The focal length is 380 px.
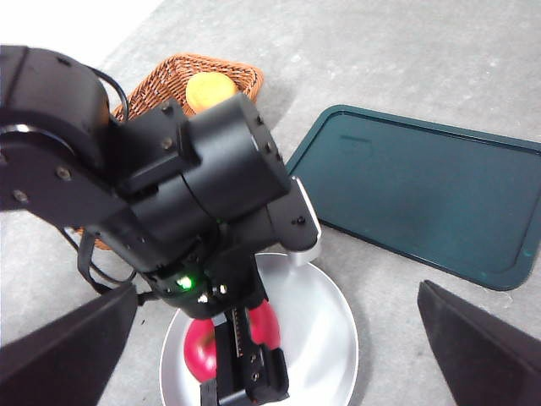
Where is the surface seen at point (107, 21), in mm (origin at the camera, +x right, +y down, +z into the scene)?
(-338, -360, 765)

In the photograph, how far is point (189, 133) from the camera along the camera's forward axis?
18.1cm

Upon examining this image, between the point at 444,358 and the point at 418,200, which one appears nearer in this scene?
the point at 444,358

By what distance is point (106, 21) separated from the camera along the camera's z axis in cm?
76.2

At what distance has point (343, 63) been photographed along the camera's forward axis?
1.766 feet

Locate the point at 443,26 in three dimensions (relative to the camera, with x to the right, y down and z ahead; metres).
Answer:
(0.223, -0.236, 0.516)

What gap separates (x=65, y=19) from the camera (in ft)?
2.31

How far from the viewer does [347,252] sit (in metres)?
0.38

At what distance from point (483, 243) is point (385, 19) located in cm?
37.9

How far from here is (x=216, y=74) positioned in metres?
0.49

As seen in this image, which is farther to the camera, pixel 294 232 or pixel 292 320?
pixel 292 320

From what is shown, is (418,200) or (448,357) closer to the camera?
(448,357)

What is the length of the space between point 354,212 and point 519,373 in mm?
322

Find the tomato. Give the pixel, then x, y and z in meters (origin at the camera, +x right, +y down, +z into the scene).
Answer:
(203, 350), at (-0.059, 0.118, 0.303)

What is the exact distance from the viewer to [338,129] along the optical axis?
0.47 meters

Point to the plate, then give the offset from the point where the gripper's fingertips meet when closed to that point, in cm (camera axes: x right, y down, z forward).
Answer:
(326, 331), offset (4.3, 8.5, 21.5)

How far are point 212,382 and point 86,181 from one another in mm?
153

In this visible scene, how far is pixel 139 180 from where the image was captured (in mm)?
170

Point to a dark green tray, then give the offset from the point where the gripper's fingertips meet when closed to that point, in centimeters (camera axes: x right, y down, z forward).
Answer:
(422, 191), offset (14.6, -4.0, 26.5)

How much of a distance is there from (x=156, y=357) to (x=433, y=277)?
0.28 meters
